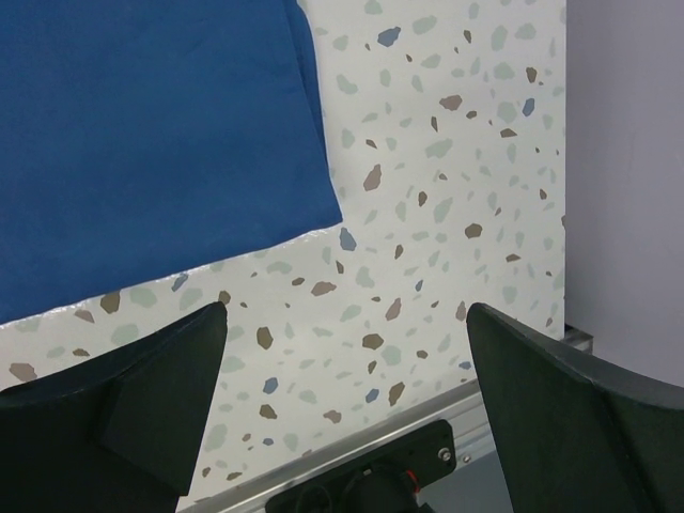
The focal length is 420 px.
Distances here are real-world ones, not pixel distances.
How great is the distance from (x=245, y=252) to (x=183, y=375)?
0.19 m

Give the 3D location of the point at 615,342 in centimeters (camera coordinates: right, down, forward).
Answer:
(29.3, 8.8, 46.1)

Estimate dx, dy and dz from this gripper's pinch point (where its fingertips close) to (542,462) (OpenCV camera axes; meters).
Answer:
(0.045, 0.027, -0.056)

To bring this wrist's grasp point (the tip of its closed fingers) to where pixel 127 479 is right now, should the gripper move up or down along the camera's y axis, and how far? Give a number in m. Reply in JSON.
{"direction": "down", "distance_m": 0.026}

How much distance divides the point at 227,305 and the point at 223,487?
0.572 ft

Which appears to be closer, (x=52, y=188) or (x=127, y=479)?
(x=127, y=479)

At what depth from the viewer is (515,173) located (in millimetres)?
385

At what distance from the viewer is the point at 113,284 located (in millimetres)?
277

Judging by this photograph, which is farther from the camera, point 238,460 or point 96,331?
point 238,460

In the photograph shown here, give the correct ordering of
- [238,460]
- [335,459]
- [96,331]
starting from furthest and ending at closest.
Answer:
[335,459]
[238,460]
[96,331]

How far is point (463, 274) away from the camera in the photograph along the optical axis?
0.40 meters

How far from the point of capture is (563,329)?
474 mm

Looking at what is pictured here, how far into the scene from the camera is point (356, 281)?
356mm

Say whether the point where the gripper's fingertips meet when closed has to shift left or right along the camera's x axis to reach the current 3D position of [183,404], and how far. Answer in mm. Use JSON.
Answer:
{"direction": "left", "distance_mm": 43}

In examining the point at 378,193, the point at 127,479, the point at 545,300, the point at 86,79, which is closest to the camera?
the point at 127,479

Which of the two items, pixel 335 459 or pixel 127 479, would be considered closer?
pixel 127 479

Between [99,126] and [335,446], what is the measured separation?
328mm

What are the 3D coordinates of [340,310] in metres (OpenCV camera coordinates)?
(-0.009, 0.040, 0.359)

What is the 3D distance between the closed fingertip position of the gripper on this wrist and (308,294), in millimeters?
197

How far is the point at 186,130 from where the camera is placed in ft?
0.86

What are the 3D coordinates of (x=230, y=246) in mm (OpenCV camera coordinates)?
(-82, -12, 288)

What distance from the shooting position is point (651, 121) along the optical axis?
0.35 metres

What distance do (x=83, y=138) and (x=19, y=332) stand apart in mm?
136

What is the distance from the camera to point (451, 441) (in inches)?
17.47

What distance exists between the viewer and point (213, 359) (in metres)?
0.14

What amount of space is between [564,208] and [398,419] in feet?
0.88

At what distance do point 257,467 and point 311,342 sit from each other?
128mm
